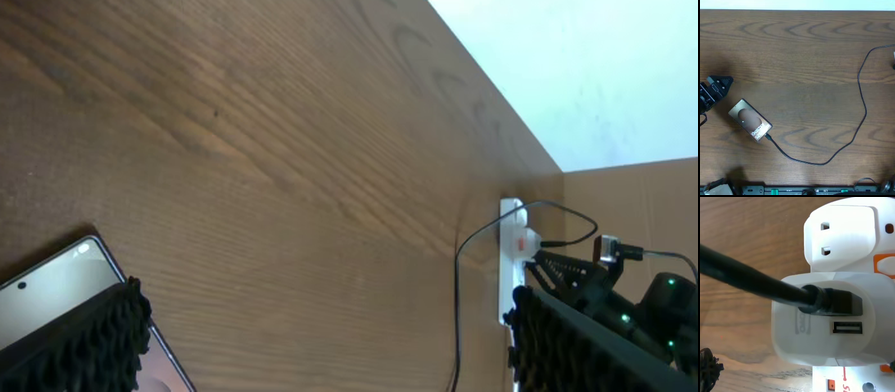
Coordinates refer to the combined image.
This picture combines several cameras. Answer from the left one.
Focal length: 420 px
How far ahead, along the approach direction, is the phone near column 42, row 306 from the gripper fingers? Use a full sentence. The forward offset of the phone near column 42, row 306 from the gripper's fingertips along the gripper's axis is 8.7 cm.
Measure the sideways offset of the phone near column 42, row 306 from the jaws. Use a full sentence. The left/right displacement of the phone near column 42, row 306 relative to the tool tip is 15.2 cm to the left.
